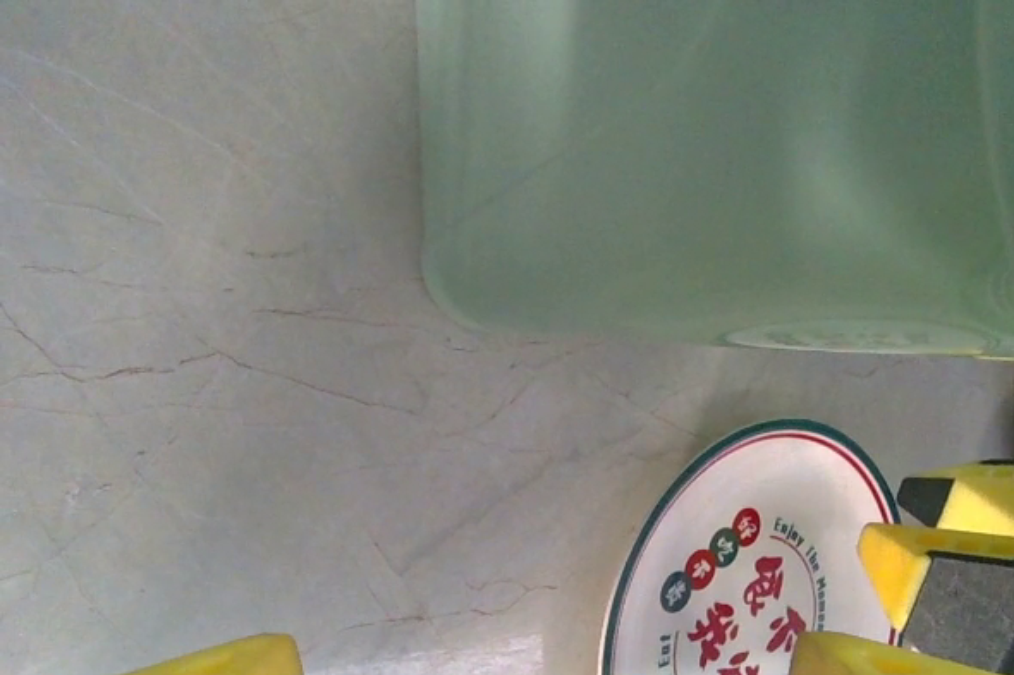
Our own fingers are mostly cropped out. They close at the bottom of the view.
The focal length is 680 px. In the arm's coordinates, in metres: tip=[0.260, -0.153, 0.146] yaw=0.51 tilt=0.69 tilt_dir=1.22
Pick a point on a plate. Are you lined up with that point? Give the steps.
Plate: at (743, 562)
Going straight down, the gripper lands at: (320, 525)
Error right in the picture ≈ 0.175 m
Error up in the picture ≈ -0.035 m
Picture right, in the arm's axes = (cos(yaw), sin(yaw)) = (cos(0.51), sin(0.51)) = (0.873, 0.488)
Picture up, in the arm's axes = (-sin(yaw), cos(yaw)) = (-0.488, 0.873)
Move = error right × picture right + error up × picture up = 0.175 × (0.873, 0.488) + (-0.035) × (-0.488, 0.873) = (0.170, 0.055) m
New position = tip + move = (0.260, -0.153) + (0.170, 0.055) = (0.430, -0.098) m
Distance to move = √(0.170² + 0.055²) = 0.179 m
Lined up (within 0.02 m)? 0.179 ≥ 0.02, so no
